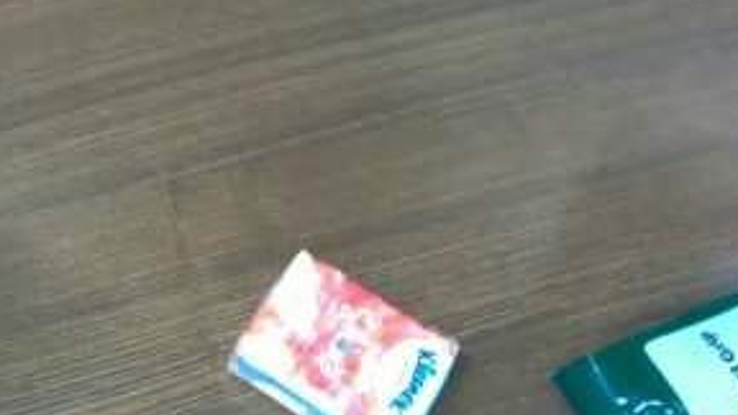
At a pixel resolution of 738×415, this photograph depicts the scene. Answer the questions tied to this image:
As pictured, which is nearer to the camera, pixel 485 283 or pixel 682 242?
pixel 485 283

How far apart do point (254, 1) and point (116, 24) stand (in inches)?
2.70

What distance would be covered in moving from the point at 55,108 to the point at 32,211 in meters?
0.05

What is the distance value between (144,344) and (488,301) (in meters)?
0.15

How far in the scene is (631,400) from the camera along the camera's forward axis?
35.8 cm

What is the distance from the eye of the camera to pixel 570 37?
447 mm

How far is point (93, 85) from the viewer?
370 mm

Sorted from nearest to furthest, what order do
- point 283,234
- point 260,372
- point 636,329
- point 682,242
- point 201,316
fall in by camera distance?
point 260,372
point 201,316
point 283,234
point 636,329
point 682,242

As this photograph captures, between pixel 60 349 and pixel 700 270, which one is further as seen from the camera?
pixel 700 270

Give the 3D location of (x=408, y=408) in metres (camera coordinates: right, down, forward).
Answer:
(0.014, 0.075, 0.314)

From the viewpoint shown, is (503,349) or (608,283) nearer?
(503,349)

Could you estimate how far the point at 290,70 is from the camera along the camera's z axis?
399mm

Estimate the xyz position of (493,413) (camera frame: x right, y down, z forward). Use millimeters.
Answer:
(49, 85, 349)

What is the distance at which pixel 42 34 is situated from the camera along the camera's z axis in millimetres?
375

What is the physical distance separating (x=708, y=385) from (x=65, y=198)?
28.0 cm

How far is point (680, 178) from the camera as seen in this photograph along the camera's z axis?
0.42 meters

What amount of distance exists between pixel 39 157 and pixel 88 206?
0.03 metres

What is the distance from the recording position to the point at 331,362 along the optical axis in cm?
31.4

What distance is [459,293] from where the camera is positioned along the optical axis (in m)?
0.37

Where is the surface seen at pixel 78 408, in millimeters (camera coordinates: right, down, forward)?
(-113, 78, 306)

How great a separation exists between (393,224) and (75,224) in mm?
138

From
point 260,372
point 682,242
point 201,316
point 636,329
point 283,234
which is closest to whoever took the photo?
point 260,372

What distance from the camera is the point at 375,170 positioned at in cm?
38.6
